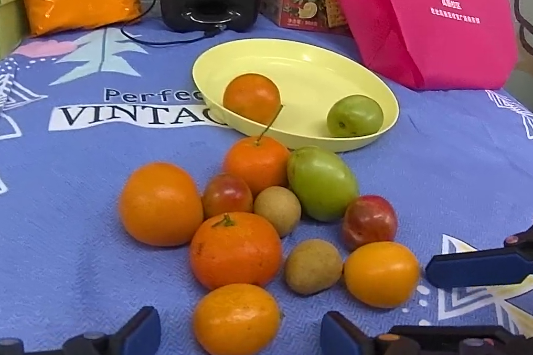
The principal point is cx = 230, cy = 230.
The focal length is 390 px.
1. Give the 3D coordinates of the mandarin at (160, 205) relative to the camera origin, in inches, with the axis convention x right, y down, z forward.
(-1.5, -0.4, 7.2)
